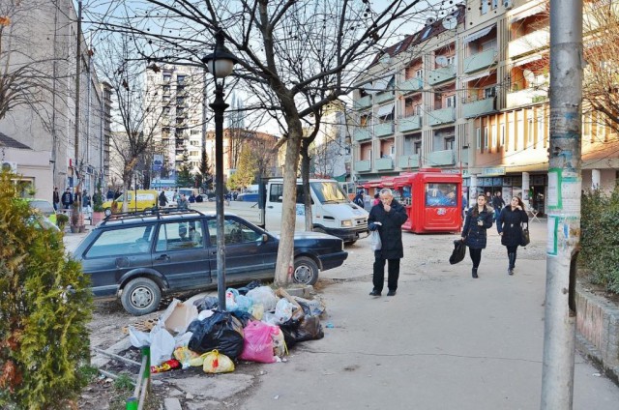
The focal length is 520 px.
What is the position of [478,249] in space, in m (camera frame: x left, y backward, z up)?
(-3.45, -10.71, -0.92)

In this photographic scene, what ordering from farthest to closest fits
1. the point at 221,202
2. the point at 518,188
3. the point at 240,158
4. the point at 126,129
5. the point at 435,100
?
the point at 240,158
the point at 435,100
the point at 518,188
the point at 126,129
the point at 221,202

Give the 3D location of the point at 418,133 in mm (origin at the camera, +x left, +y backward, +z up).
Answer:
(-8977, -43281, 5865)

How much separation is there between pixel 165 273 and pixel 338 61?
15.9 feet

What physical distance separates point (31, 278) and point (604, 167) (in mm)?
28898

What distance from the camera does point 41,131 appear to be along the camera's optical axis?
34.9 metres

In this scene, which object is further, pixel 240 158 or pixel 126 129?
pixel 240 158

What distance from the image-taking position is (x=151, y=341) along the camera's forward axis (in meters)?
5.80

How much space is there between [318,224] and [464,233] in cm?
661

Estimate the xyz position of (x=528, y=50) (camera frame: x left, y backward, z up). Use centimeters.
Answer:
(-1186, -2839, 835)

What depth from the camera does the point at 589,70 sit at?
1346 centimetres

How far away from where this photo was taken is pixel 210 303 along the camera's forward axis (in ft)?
22.5

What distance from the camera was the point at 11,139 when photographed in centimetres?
3206

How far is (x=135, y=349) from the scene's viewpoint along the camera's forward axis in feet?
19.8

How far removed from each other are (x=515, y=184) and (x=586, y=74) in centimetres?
2047

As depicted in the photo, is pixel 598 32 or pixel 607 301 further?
pixel 598 32

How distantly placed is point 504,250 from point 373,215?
8.57 m

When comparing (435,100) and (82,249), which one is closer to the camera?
(82,249)

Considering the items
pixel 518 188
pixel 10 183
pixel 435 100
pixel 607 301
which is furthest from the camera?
pixel 435 100

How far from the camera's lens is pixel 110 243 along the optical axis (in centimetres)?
870

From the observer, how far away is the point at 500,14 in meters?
32.2

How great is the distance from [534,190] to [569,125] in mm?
31579

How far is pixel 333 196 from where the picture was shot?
1752 cm
